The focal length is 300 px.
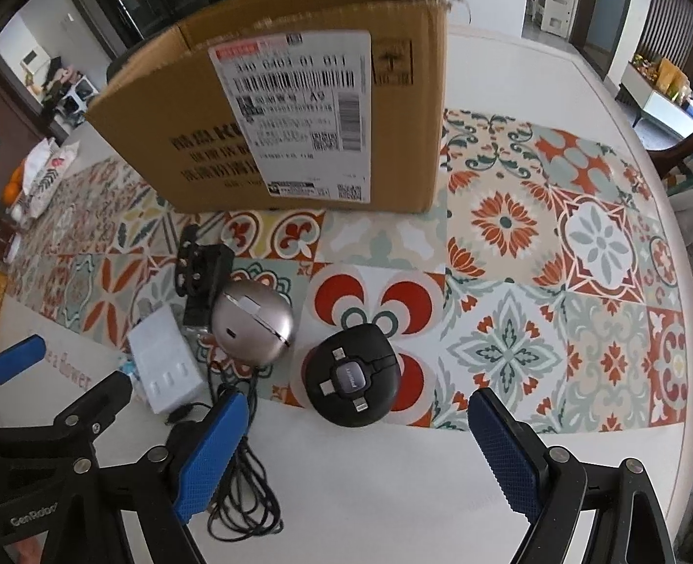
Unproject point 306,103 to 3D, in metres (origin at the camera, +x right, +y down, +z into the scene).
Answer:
(-0.020, -0.086, 0.126)

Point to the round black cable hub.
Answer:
(353,380)

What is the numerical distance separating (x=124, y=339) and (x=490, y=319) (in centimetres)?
30.3

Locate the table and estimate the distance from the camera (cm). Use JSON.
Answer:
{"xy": [402, 511], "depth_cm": 14.0}

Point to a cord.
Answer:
(242, 492)

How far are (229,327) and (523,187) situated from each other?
0.244 metres

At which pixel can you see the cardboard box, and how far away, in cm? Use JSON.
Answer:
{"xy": [304, 119], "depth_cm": 13.6}

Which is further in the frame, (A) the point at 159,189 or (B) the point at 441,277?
(A) the point at 159,189

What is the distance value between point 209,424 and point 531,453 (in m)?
0.099

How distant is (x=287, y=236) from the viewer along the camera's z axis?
22.5 cm

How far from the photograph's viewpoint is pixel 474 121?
0.811 ft

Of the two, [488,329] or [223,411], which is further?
[488,329]

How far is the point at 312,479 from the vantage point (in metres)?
0.156

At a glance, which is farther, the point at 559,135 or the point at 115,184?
the point at 115,184

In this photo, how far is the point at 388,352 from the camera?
15.7 centimetres

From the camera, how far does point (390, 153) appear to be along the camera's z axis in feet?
0.499

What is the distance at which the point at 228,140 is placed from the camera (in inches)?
6.17

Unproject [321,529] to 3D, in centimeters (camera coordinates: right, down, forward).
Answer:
(-1.7, 15.3, 14.2)

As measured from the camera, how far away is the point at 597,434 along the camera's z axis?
13.0 centimetres

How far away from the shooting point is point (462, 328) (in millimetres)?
177

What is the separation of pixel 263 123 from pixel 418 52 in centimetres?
8.7
